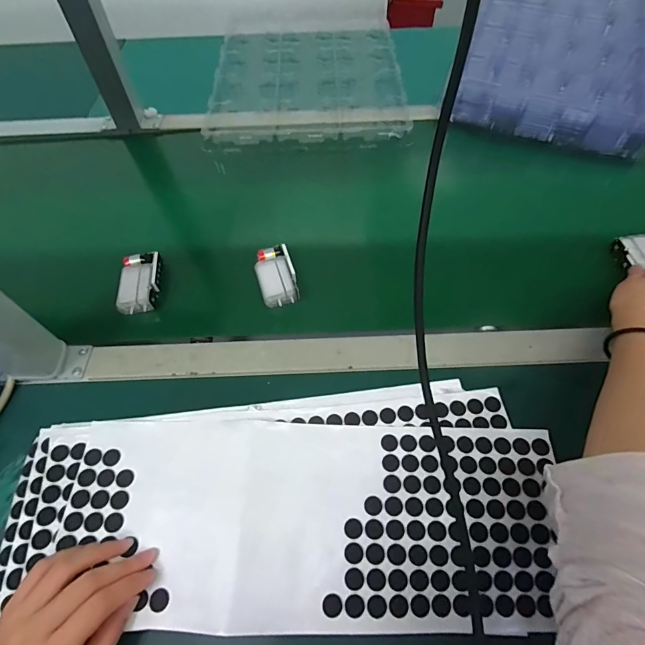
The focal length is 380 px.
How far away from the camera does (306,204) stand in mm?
579

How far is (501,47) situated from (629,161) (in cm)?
30.0

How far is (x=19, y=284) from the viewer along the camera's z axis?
0.661 m

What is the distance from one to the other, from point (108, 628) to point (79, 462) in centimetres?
13.2

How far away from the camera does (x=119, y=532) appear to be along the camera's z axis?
0.314 metres

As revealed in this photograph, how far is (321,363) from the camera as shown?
0.414m

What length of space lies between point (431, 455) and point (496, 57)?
2.295 feet

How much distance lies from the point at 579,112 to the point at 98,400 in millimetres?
750

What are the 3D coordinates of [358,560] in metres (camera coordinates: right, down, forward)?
(0.028, 0.185, 0.300)

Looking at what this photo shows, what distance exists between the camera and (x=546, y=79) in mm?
628

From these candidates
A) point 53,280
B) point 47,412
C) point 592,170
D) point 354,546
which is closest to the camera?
point 354,546

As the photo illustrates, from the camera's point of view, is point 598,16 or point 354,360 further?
point 598,16

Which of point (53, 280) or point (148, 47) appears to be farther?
point (148, 47)

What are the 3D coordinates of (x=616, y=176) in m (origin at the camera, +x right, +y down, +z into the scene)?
(0.464, -0.231, 0.607)

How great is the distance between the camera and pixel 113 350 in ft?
1.398

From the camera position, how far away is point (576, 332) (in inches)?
16.33

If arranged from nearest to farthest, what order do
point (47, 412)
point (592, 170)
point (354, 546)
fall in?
point (354, 546), point (47, 412), point (592, 170)

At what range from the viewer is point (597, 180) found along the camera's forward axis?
0.618m

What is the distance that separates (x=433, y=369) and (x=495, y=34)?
693mm

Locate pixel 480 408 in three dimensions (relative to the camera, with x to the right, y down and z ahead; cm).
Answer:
(14.8, 8.1, 36.2)

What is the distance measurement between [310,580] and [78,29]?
715 millimetres

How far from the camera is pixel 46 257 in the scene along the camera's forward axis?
684mm

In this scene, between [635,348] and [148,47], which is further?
[148,47]
